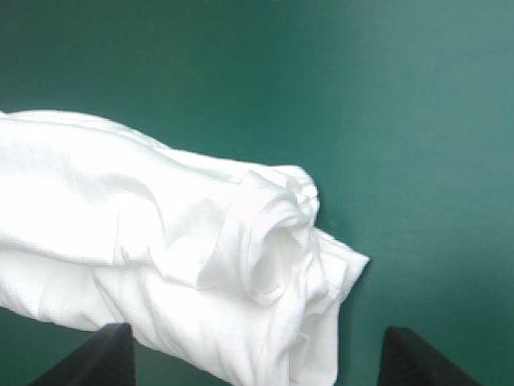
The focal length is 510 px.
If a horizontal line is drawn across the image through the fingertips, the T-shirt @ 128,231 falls above it.
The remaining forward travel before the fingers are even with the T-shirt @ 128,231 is 11.5 cm.
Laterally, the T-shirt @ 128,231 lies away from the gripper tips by 5.8 cm to the left.
